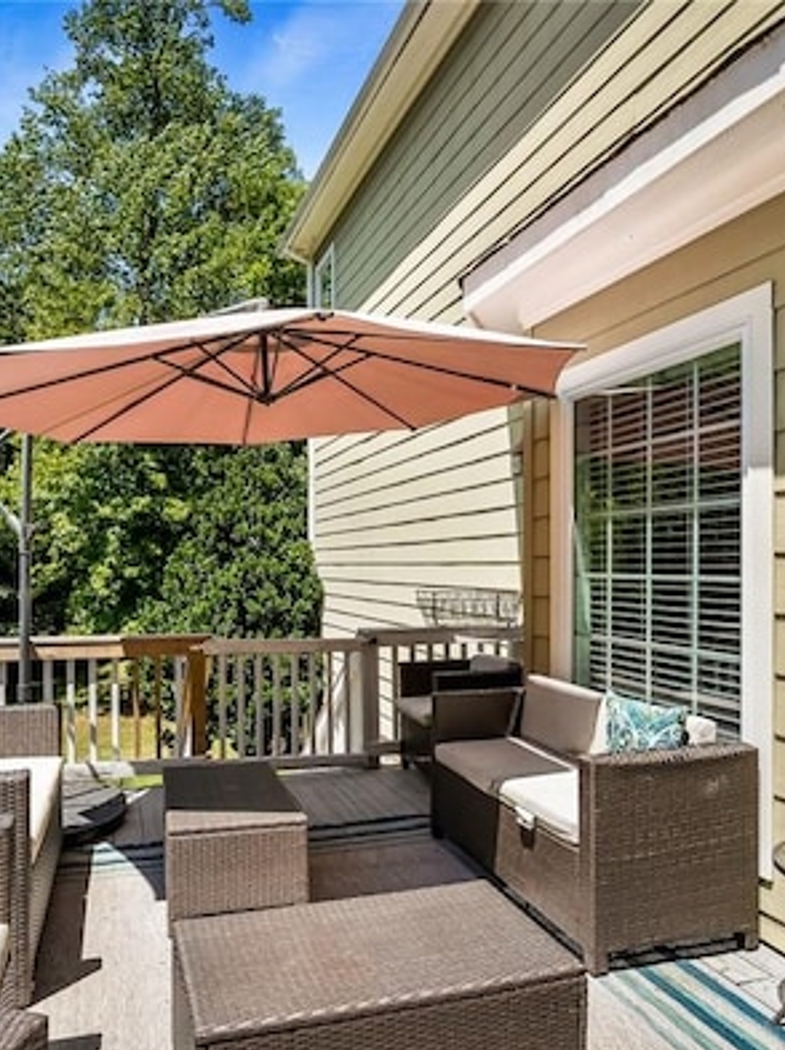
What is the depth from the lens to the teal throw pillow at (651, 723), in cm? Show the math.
Edge pixels: (603, 723), (687, 723)
Physical span across the view ≈ 33.7 cm
Apparent span = 687 - 603 = 84 px
Focal length ≈ 860 px
Depth = focal length × physical span / apparent span = 860 × 33.7 / 84 = 345.0 cm
